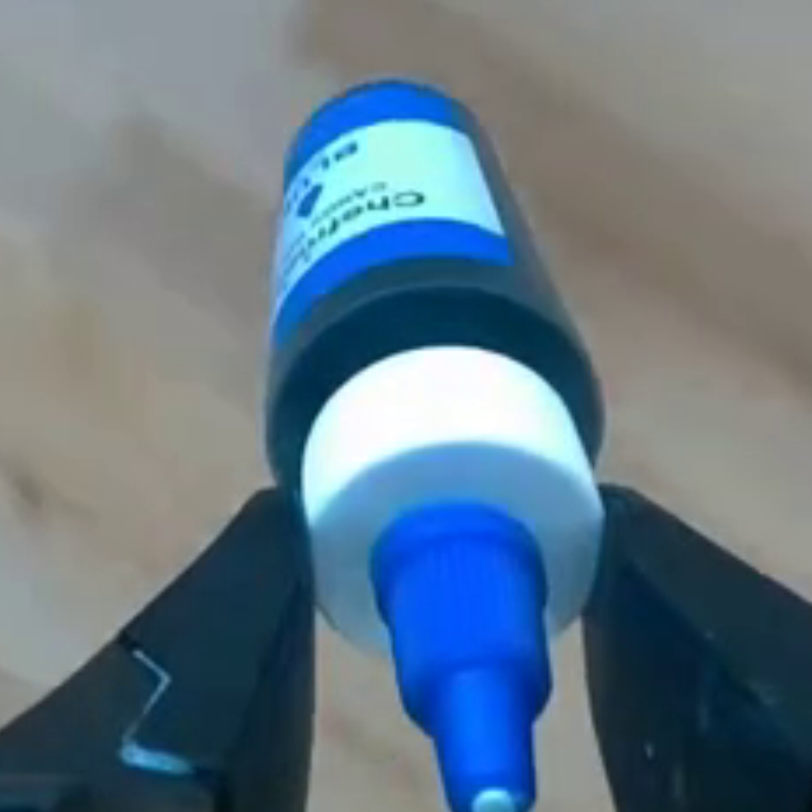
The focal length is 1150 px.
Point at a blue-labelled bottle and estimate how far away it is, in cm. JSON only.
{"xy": [432, 393], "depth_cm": 9.5}
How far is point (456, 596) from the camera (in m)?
0.087
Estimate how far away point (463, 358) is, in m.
0.099
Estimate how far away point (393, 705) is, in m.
0.277
